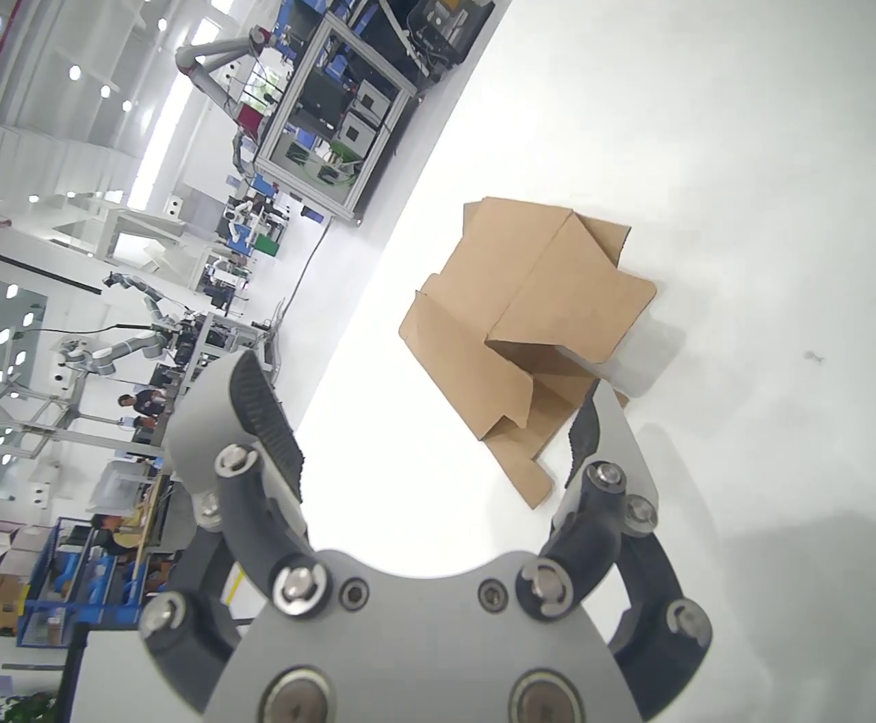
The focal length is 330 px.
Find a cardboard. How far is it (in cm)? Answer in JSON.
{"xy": [530, 282], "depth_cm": 16.8}
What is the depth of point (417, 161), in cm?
218.2
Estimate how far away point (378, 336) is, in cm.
41.4
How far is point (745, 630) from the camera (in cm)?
10.4
